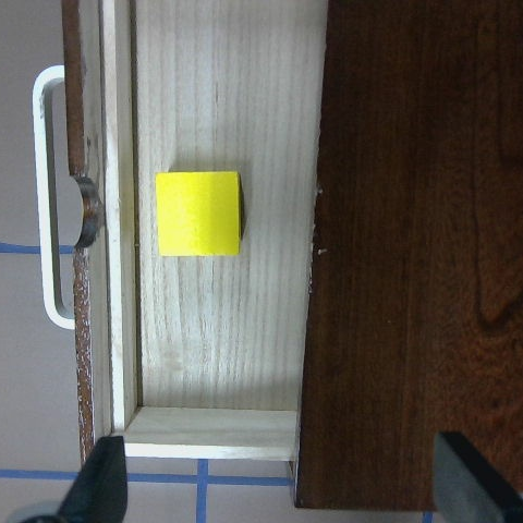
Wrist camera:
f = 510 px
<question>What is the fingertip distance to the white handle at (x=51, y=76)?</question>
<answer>0.250m</answer>
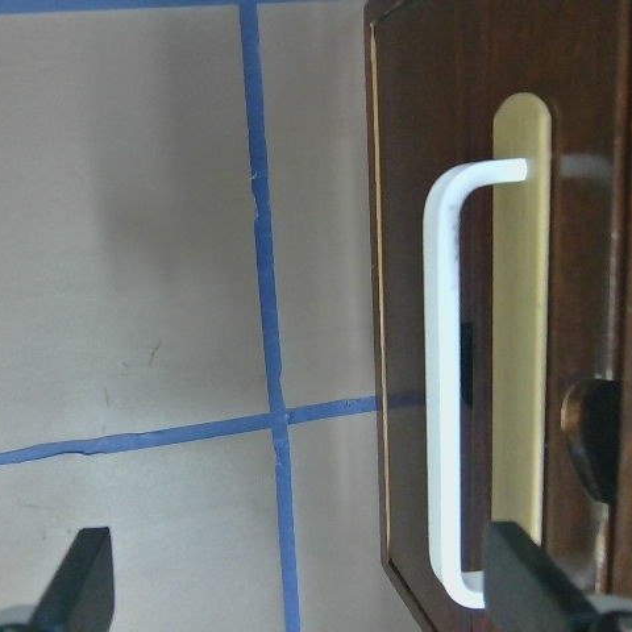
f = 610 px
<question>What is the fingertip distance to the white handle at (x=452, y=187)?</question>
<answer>0.120m</answer>
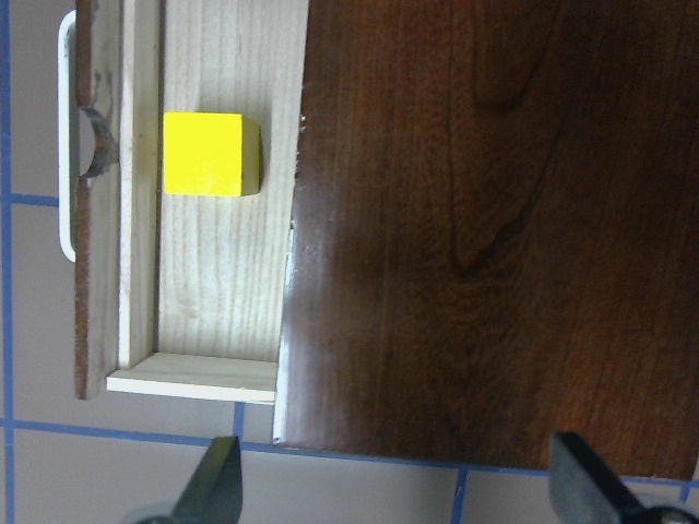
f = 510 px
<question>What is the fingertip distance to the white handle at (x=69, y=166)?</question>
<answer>0.292m</answer>
